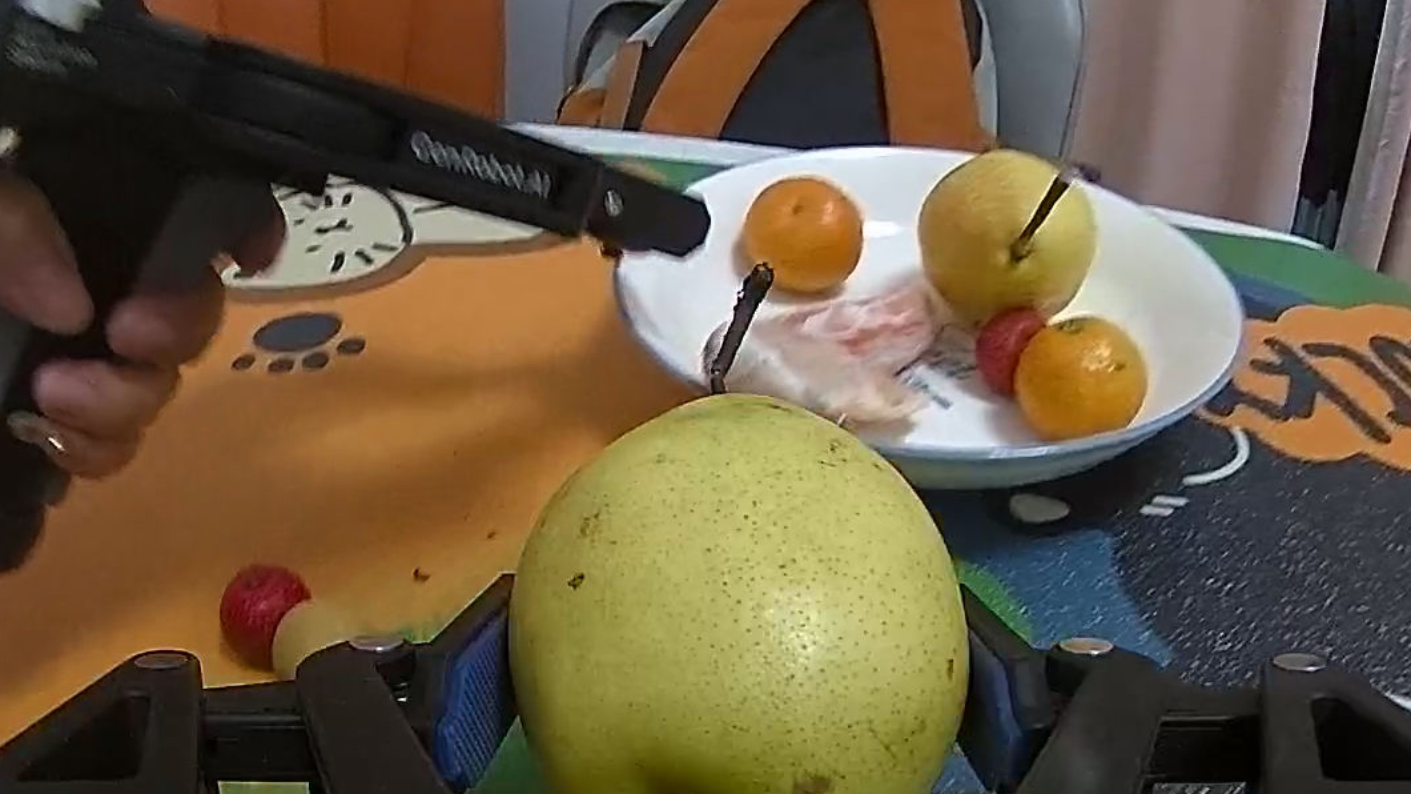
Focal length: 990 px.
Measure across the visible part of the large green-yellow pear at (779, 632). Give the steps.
True size ≈ 5.1 cm
Opposite edges: (508, 638), (966, 628)
Apparent size = √((966 − 508)² + (638 − 628)²) = 458 px
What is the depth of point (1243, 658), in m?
0.22
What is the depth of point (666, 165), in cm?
49.8
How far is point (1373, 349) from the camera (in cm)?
34.4
